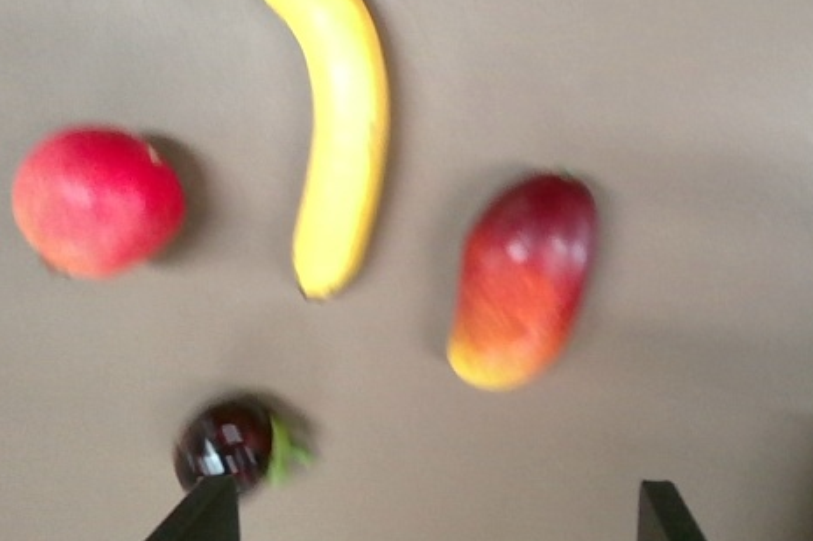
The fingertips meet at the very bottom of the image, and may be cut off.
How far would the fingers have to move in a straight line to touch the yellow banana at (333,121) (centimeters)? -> 23.0
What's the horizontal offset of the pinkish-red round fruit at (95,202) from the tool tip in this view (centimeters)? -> left: 18.1
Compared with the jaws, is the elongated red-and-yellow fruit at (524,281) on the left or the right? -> right
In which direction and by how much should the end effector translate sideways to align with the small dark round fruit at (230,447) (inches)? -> left: 5.1
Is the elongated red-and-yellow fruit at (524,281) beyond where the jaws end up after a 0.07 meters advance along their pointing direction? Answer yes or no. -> Yes.
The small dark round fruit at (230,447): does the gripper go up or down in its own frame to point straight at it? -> down
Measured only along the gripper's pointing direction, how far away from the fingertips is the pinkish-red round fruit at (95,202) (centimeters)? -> 17.7
